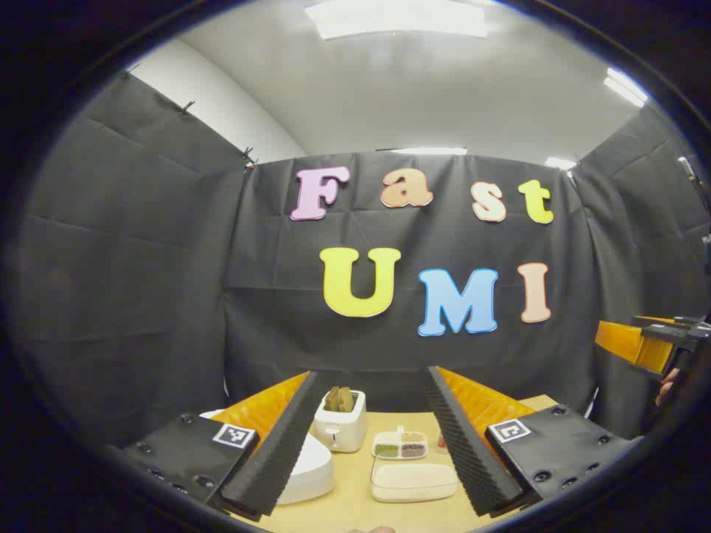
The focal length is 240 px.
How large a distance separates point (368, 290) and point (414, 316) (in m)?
0.239

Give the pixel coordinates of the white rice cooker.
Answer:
(312, 468)

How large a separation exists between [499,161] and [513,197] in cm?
25.7

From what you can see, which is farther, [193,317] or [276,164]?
[276,164]

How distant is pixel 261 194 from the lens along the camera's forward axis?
1180 mm

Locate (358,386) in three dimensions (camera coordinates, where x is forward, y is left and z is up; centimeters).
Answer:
(94.8, -0.8, -62.2)

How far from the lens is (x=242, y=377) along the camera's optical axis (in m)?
1.002

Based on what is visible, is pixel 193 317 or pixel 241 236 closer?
pixel 193 317

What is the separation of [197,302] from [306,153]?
250.4 centimetres

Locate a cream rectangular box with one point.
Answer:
(415, 481)

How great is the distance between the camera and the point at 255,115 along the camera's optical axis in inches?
67.90

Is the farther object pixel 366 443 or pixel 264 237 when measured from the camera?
pixel 264 237

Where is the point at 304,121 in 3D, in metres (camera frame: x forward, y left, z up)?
(2.096, 0.583, 1.804)

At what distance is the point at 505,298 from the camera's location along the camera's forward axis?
0.848 metres

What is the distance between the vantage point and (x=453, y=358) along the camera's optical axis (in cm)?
86.2

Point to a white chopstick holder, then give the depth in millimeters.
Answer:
(338, 427), 527 millimeters

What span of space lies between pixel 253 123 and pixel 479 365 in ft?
8.849

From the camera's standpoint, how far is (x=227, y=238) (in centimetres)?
113.1

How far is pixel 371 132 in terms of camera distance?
87.28 inches

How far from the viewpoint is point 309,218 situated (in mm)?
1125
